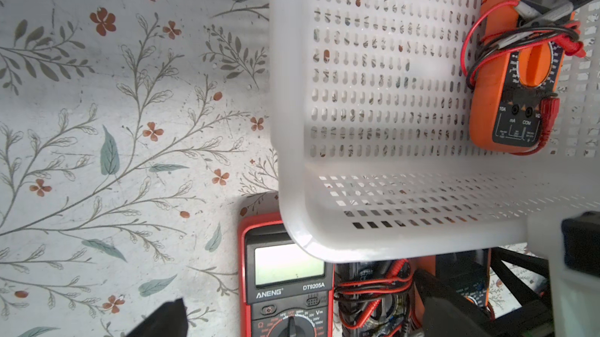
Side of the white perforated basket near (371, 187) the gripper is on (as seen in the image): left
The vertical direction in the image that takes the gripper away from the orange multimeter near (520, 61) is down.
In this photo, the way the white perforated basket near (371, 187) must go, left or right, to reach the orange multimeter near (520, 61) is right.
